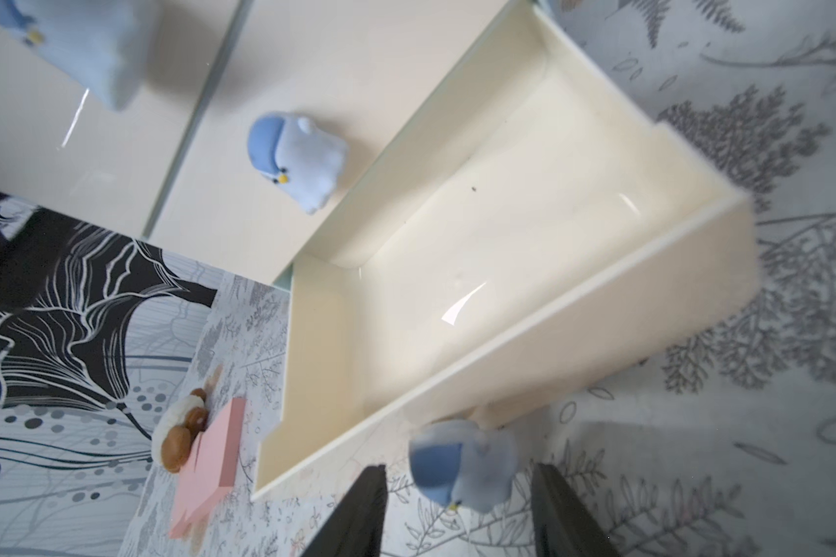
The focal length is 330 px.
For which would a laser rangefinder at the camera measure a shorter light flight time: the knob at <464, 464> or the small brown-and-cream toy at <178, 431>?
the knob

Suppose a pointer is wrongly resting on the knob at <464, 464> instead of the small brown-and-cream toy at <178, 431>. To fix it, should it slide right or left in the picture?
left

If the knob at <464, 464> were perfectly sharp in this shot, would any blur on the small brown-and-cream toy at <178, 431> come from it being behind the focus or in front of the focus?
behind the focus

